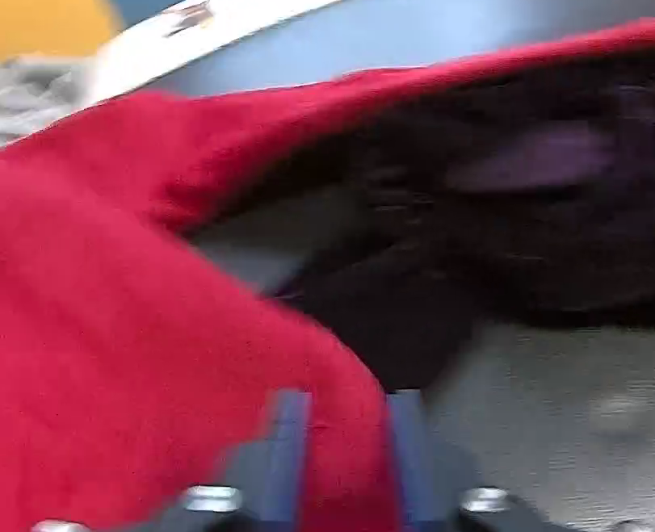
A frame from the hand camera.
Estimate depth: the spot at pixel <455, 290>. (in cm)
22.7

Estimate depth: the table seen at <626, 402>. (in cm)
18.4

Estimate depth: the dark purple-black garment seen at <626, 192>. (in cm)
19.7

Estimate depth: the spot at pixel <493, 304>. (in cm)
22.2

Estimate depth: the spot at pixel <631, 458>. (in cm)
17.0

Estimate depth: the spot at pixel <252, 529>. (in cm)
7.3

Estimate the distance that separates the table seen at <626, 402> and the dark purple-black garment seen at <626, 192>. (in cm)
9.6

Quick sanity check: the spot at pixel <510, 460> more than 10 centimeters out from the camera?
yes

